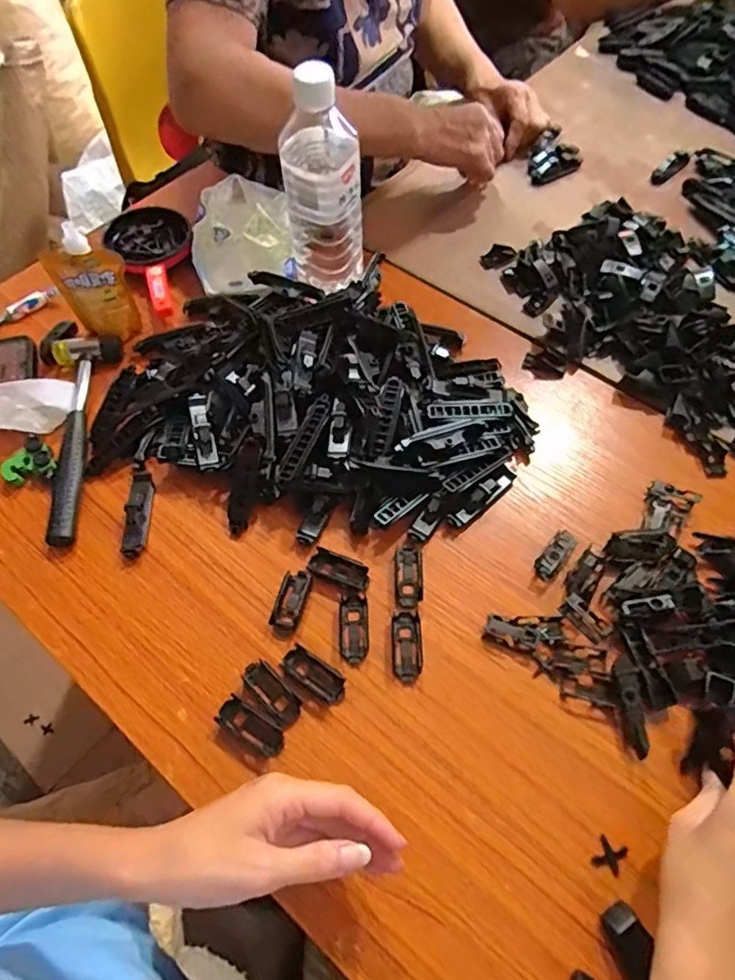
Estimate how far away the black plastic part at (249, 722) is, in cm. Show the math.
Edges: (220, 706), (280, 752)
Real span: about 5.2 cm
Span in pixels = sqrt((280 - 220)^2 + (752 - 706)^2) = 76 px
Focal length: about 580 px
Depth = focal length * real span / span in pixels = 580 * 5.2 / 76 = 39.7 cm
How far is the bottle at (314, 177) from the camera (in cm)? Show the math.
Edges: (305, 61), (338, 291)
Real span: about 21.5 cm
Span in pixels = sqrt((338 - 305)^2 + (291 - 61)^2) = 232 px
Depth = focal length * real span / span in pixels = 580 * 21.5 / 232 = 53.8 cm
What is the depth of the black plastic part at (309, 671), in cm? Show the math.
Edges: (285, 655), (343, 697)
Real span: about 5.2 cm
Span in pixels = sqrt((343 - 285)^2 + (697 - 655)^2) = 72 px
Depth = focal length * real span / span in pixels = 580 * 5.2 / 72 = 41.9 cm
